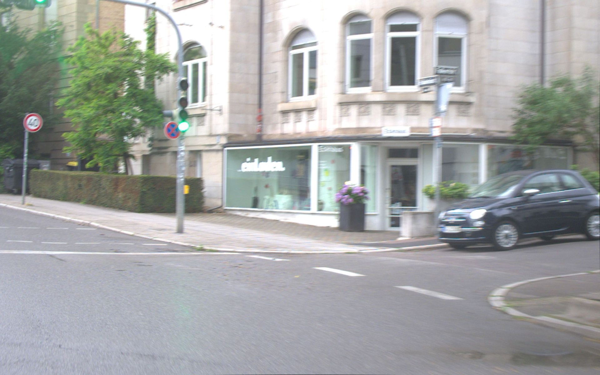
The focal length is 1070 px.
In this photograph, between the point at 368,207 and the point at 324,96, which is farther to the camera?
the point at 324,96

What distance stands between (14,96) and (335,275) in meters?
31.7

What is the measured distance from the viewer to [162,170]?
3697 cm

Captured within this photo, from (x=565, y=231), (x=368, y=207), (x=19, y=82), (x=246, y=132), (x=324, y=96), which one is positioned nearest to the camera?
(x=565, y=231)

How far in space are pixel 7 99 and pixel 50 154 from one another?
547 centimetres

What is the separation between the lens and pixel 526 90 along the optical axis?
2919 centimetres

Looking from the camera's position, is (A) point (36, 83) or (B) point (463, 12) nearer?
(B) point (463, 12)

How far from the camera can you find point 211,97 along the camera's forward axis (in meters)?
34.6

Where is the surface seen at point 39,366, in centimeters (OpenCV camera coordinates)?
(-206, 145, 852)

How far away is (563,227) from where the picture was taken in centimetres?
2056

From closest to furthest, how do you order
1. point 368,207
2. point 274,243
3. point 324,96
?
point 274,243, point 368,207, point 324,96

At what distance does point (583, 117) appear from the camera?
1036 inches

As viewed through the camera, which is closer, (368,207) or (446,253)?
(446,253)

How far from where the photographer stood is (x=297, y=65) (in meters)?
32.2

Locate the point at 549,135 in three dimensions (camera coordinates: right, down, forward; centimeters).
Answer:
(635, -120, 2698)

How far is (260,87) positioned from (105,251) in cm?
1307

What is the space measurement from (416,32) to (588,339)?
2283cm

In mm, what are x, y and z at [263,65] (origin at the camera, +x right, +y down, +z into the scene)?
(-1057, -3624, 33060)

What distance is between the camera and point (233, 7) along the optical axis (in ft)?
108

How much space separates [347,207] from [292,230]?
172cm

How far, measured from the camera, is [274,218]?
30452mm

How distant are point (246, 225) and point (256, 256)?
8.10m

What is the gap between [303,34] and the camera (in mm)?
31634
